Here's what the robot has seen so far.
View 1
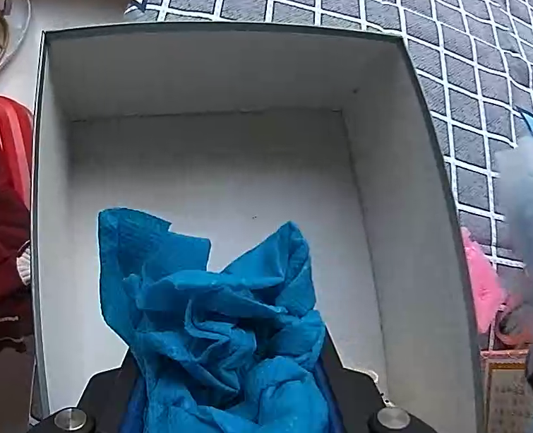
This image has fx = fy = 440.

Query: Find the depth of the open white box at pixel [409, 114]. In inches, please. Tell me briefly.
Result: Somewhere near 9.3in.
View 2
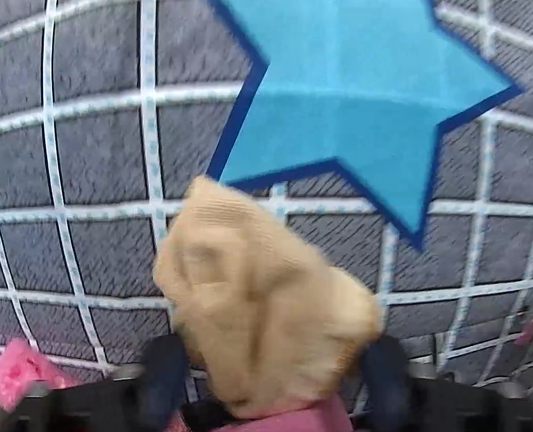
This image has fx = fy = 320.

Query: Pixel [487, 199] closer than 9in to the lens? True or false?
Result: True
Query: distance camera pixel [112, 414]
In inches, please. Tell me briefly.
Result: 2.3in or so.
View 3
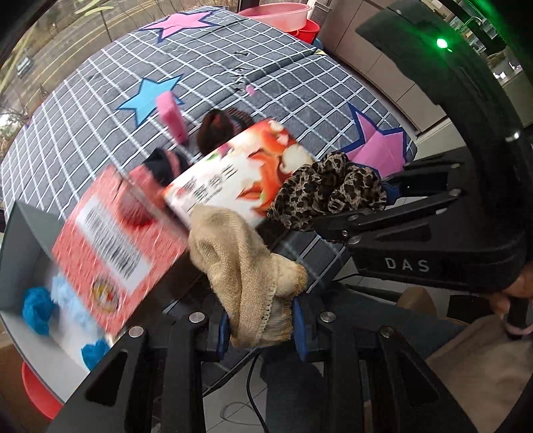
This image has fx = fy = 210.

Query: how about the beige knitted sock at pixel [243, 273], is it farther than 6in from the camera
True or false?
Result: False
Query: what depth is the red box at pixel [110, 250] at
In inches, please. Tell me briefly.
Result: 3.5in, roughly.
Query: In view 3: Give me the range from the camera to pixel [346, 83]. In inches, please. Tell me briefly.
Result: Depth: 12.9in.
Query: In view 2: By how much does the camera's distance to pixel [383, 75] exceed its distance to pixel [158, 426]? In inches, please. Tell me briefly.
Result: 1.1in.
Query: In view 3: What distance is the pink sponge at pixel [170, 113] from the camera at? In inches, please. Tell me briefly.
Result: 7.6in from the camera.
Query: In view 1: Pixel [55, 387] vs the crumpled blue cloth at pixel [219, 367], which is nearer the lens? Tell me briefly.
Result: That's the crumpled blue cloth at pixel [219, 367].
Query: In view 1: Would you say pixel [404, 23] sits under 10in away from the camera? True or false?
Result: False
